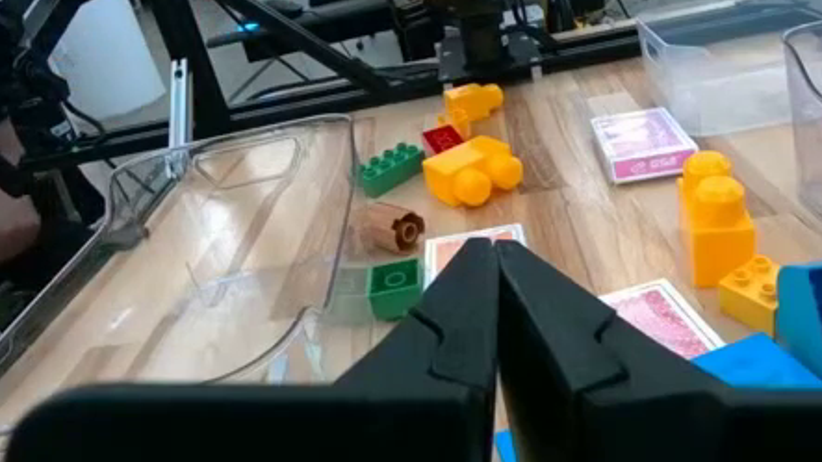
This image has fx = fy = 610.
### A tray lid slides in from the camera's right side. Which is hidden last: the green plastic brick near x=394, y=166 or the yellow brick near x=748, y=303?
the green plastic brick

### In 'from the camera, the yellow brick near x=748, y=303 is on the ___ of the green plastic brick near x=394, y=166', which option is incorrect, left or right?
left

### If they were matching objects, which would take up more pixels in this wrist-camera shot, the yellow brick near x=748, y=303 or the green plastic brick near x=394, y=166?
the yellow brick

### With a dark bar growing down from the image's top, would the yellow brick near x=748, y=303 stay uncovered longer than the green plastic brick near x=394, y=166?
yes

